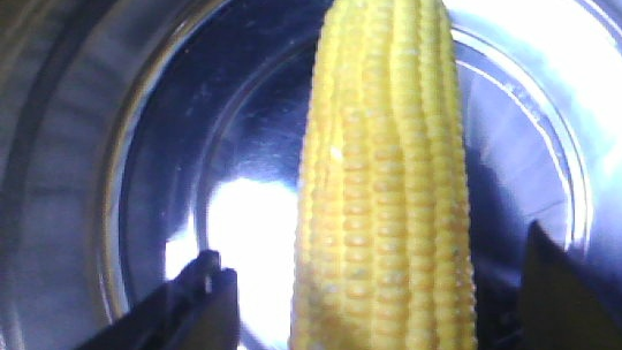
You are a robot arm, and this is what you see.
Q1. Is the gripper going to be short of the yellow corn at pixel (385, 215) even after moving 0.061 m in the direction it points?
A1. No

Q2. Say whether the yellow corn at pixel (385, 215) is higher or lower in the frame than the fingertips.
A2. Higher

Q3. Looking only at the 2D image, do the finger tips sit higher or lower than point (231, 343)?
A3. Higher

